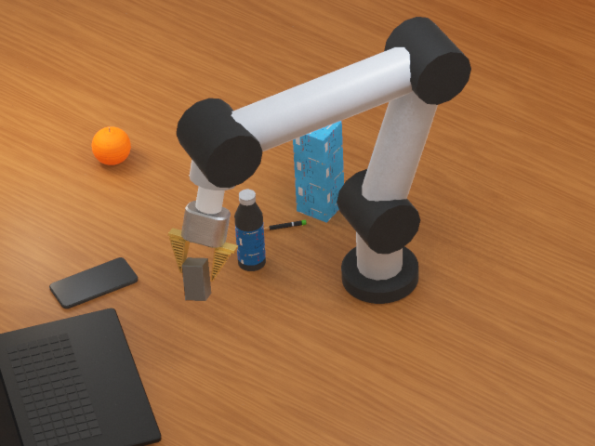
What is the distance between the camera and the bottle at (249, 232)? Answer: Roughly 466 centimetres.
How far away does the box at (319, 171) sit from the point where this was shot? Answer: Roughly 474 centimetres.
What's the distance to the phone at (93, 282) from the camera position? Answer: Roughly 471 centimetres.
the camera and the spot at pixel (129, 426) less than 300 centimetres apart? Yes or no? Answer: No.
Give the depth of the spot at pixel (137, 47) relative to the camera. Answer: Roughly 524 centimetres.
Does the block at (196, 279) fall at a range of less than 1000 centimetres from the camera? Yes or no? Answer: Yes.
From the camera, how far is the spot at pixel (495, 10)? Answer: Roughly 529 centimetres.
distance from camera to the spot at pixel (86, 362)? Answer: Roughly 455 centimetres.
